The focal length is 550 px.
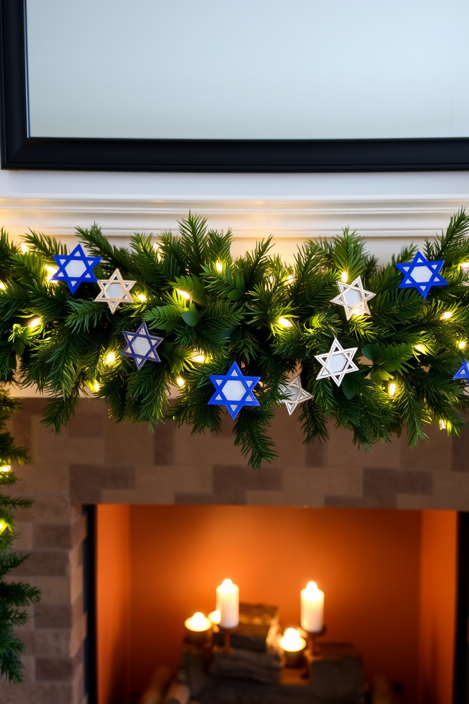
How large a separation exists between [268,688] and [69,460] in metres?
0.79

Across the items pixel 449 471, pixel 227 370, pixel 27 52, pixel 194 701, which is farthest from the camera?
pixel 194 701

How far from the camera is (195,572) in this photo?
1606 mm

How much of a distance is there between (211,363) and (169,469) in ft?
1.78

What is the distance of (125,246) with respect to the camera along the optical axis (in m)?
1.00

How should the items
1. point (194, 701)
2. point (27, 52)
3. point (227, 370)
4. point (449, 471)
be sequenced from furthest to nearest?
point (194, 701) > point (449, 471) > point (27, 52) > point (227, 370)

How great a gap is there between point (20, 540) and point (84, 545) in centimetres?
16

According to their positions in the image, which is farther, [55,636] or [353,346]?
[55,636]

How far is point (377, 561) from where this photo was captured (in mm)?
1562

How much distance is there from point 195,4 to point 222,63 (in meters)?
0.10

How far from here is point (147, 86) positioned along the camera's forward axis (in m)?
0.97

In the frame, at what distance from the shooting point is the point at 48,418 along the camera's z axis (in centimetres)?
76

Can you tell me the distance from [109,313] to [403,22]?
701 millimetres

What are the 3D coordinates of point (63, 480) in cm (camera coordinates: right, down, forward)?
(-37, 28, 120)

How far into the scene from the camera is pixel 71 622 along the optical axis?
120 centimetres

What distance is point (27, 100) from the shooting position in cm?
98

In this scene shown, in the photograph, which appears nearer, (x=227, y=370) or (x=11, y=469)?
(x=227, y=370)

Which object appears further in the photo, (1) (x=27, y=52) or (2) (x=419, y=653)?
(2) (x=419, y=653)

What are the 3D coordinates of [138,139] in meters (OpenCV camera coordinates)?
(-0.17, -0.37, 0.97)

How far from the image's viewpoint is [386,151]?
96 cm

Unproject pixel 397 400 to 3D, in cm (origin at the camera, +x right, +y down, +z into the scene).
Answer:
(23, 7, 76)

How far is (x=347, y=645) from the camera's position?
57.4 inches

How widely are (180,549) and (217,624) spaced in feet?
0.80
